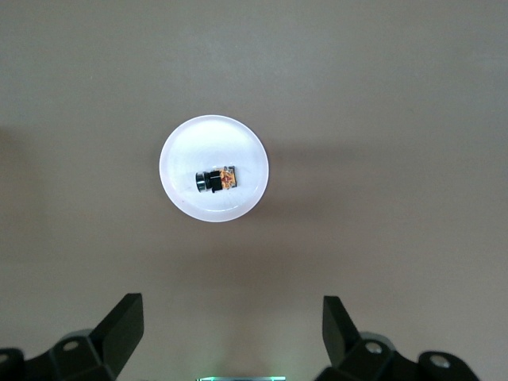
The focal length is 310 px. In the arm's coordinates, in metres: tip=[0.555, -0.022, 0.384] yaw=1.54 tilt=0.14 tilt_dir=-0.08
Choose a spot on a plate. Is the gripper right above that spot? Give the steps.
Plate: at (207, 143)
Going straight down, the gripper lands at: (248, 171)
Error right in the image ≈ -0.069 m
Error up in the image ≈ 0.048 m
Image right, in the arm's axes = (cos(yaw), sin(yaw)) = (cos(1.54), sin(1.54)) = (0.031, 1.000)
Image up, in the arm's axes = (-sin(yaw), cos(yaw)) = (-1.000, 0.031)
Move = error right * image right + error up * image up = -0.069 * (0.031, 1.000) + 0.048 * (-1.000, 0.031) = (-0.050, -0.068) m
Goal = tip + move = (0.555, -0.022) + (-0.050, -0.068) = (0.505, -0.090) m
Distance to move = sqrt((-0.050)^2 + (-0.068)^2) = 0.084 m
Lined up (within 0.02 m)? 0.084 >= 0.02, so no
